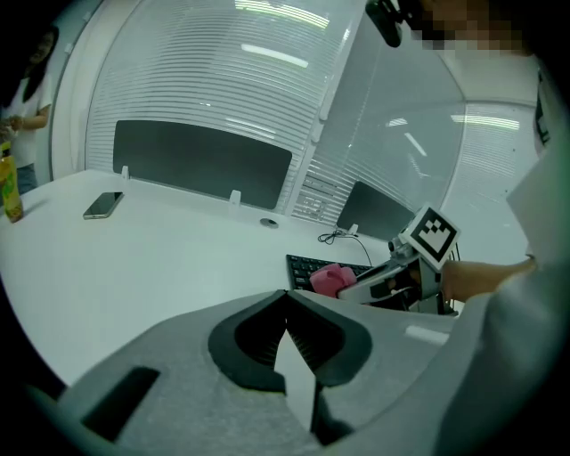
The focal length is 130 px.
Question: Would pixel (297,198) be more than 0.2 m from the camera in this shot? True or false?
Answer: true

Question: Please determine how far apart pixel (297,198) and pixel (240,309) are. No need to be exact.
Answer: roughly 0.54 m

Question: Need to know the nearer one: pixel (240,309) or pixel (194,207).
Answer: pixel (240,309)

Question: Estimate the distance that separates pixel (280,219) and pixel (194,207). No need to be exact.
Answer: Around 0.31 m.

